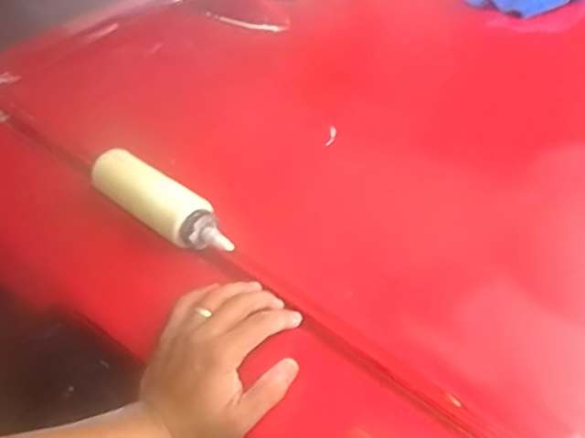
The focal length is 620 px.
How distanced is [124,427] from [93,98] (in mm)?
682

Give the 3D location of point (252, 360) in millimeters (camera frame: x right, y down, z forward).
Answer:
(-34, 121, 528)

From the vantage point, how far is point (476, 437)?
1.615ft

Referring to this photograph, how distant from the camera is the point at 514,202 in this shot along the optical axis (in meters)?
0.667

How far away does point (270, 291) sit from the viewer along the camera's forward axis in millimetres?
580

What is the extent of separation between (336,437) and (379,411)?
0.135ft

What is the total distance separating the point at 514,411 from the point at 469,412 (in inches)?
1.39

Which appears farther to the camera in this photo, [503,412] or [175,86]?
[175,86]

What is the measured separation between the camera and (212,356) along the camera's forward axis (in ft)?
1.633

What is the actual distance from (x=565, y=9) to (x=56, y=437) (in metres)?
1.024

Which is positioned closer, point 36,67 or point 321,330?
point 321,330

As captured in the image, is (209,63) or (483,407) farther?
(209,63)

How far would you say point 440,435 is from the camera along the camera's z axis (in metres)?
0.499

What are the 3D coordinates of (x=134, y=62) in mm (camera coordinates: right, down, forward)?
(-249, -248, 983)

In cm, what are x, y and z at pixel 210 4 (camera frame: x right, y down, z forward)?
(-14.2, -37.4, 108.2)

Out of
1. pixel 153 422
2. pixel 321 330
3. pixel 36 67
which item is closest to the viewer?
pixel 153 422

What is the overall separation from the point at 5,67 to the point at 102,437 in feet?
2.651

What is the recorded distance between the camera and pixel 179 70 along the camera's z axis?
3.332 ft

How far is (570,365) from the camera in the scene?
53.6cm

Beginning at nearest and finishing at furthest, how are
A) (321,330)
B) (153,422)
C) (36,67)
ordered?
(153,422) → (321,330) → (36,67)

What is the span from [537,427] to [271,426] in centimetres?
21.1

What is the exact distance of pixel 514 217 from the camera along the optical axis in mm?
646

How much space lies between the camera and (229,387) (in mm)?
495
